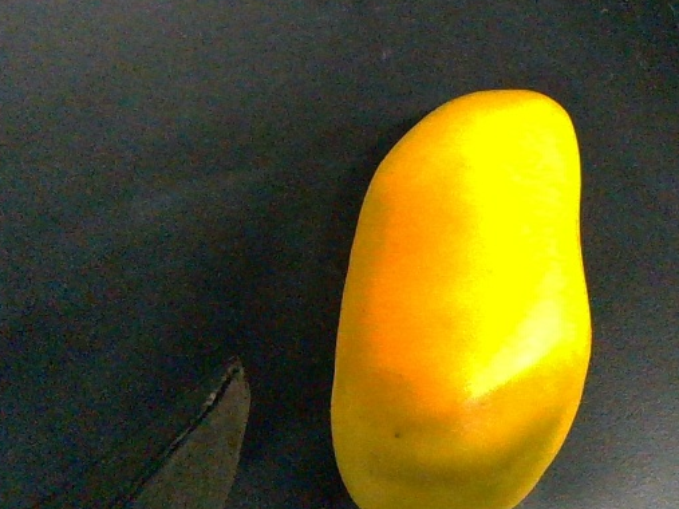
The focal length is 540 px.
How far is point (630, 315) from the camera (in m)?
0.161
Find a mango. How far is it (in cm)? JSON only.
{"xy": [462, 332], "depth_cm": 10.8}
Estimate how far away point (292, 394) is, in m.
0.153
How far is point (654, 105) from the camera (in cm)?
18.5
